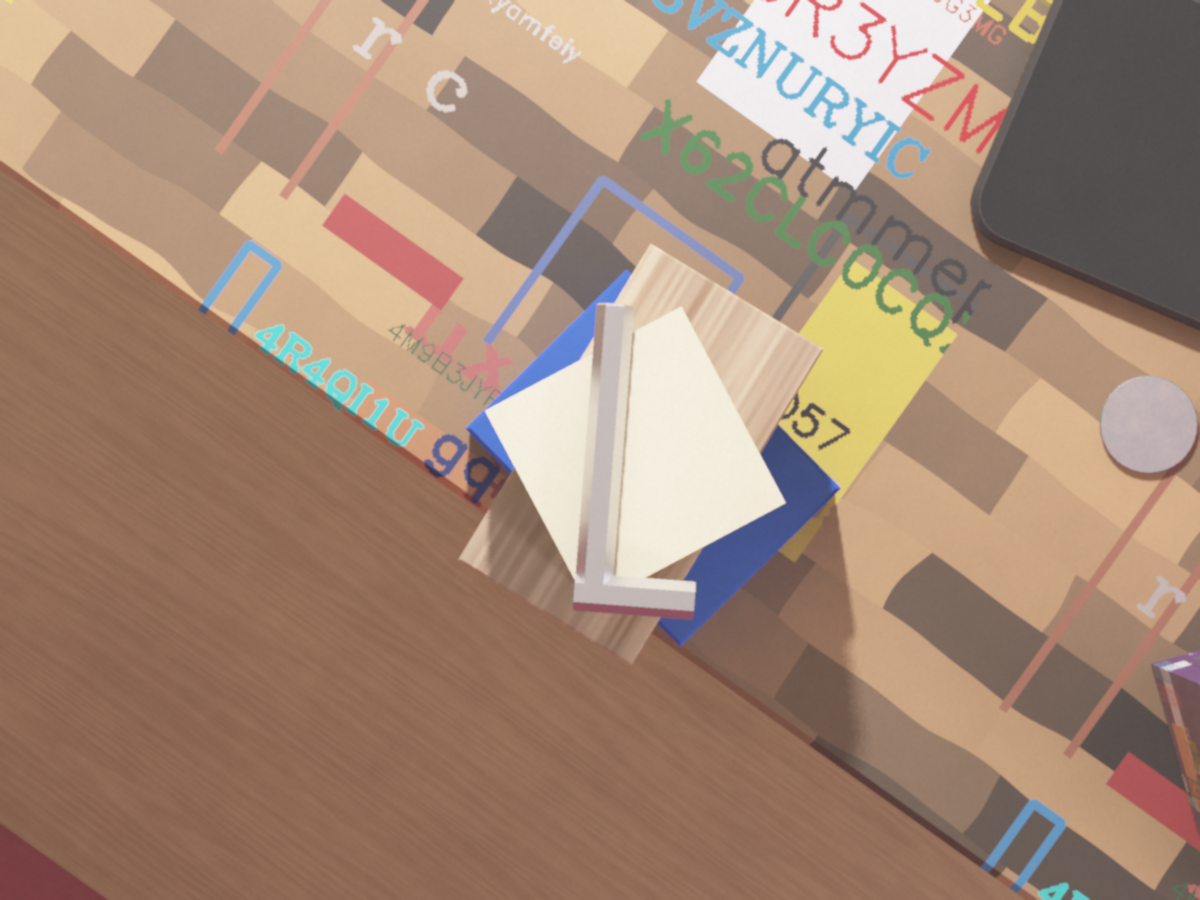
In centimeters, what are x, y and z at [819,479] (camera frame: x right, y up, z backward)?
(5.4, -0.7, -95.4)

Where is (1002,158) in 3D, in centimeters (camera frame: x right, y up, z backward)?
(10.2, 7.4, -97.9)

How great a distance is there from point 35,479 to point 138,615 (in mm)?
85

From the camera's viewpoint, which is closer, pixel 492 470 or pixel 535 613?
pixel 492 470

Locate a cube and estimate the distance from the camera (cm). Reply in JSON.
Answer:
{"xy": [666, 452], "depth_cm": 85.8}

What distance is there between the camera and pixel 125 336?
1932 millimetres

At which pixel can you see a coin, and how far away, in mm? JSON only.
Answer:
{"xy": [1148, 424], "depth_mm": 985}

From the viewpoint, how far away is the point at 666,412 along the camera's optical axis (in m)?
0.858

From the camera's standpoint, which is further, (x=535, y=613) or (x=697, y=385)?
(x=535, y=613)

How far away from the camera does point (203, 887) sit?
6.340ft

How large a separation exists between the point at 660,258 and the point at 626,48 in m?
0.098

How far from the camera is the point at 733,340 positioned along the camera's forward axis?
0.907 metres

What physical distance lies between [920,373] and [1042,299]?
0.036 m

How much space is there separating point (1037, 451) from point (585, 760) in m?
0.965

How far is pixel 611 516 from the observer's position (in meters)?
0.852

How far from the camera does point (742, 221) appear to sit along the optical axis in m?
0.987

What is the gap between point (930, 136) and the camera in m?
0.987

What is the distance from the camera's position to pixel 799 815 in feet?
6.340

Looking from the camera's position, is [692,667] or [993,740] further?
[692,667]
